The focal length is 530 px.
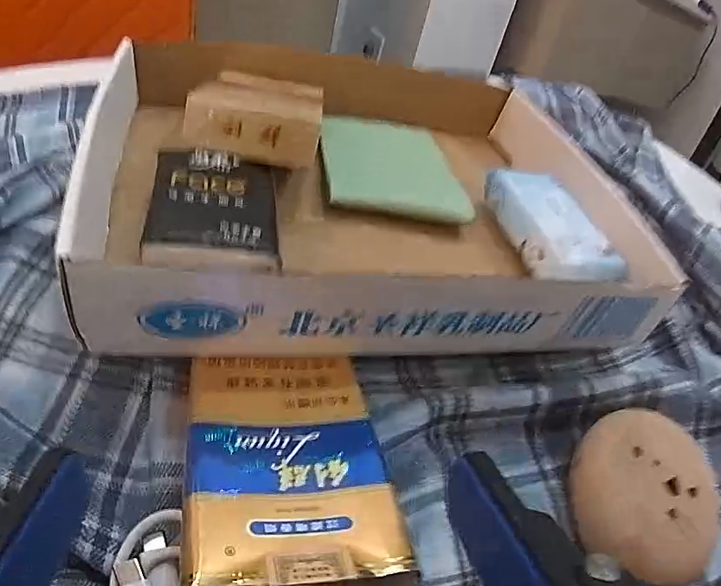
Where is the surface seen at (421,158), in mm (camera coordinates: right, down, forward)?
(34, -72, 279)

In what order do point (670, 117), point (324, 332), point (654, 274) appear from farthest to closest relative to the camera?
1. point (670, 117)
2. point (654, 274)
3. point (324, 332)

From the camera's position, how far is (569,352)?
21.8 cm

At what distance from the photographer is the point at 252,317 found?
0.495 feet

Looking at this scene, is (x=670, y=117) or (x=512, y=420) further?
(x=670, y=117)

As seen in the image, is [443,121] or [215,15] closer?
[443,121]

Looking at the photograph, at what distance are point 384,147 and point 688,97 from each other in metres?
1.95

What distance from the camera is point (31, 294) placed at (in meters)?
0.18

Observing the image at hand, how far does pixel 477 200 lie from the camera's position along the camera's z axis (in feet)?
0.92

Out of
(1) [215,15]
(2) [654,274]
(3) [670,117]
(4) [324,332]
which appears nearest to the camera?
(4) [324,332]

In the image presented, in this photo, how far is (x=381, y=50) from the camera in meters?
1.34

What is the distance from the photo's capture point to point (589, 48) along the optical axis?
1301 mm

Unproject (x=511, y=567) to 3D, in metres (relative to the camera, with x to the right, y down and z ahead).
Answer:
(0.028, 0.046, 0.080)

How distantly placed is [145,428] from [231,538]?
64mm

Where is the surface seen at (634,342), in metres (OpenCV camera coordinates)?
(0.127, 0.021, 0.221)

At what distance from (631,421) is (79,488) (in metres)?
0.20

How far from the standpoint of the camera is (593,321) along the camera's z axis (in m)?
0.20

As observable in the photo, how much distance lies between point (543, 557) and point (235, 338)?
0.11 m

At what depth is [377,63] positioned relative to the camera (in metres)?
0.29

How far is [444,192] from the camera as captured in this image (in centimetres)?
25.6

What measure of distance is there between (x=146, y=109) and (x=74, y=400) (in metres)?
0.17

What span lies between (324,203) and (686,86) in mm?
1960

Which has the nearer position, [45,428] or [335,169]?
[45,428]
